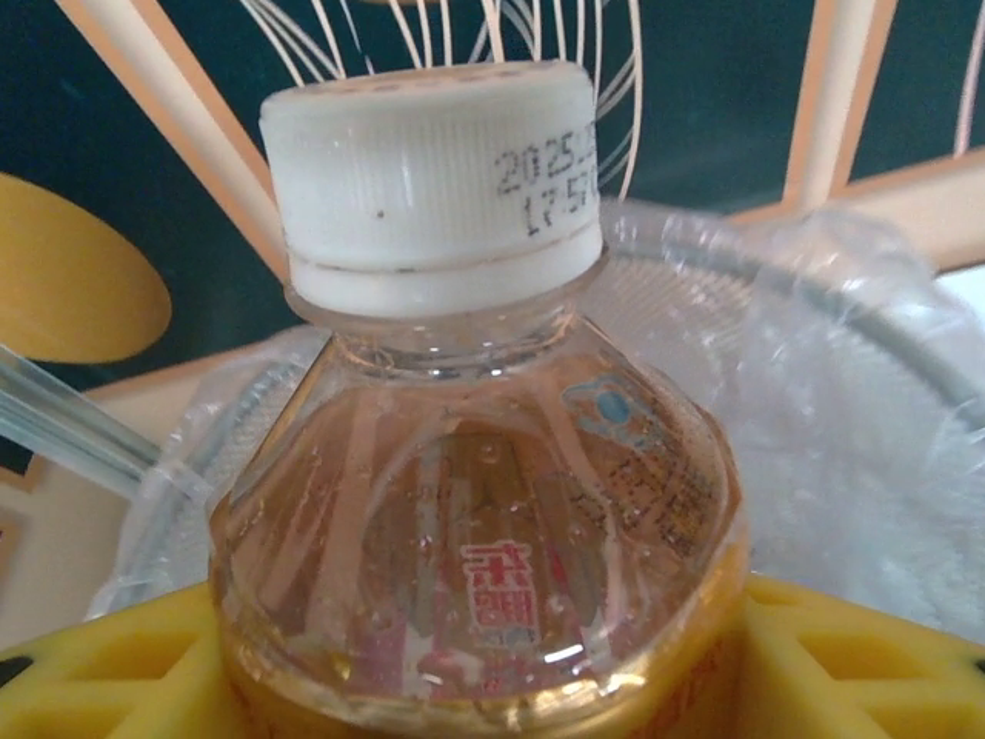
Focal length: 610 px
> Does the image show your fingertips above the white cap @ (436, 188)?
no
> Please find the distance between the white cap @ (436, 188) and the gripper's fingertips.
2.4 in
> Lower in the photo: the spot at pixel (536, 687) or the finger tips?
the spot at pixel (536, 687)
